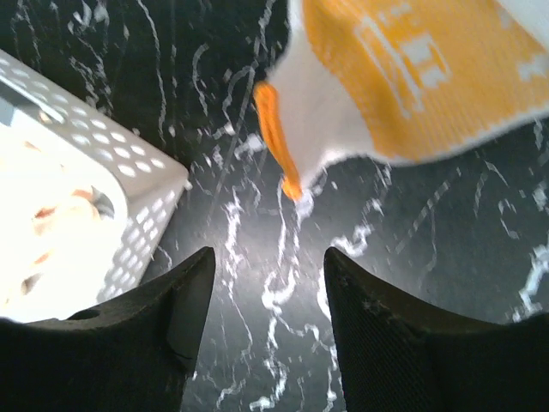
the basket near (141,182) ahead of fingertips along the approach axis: 1.5 inches
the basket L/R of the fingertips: Left
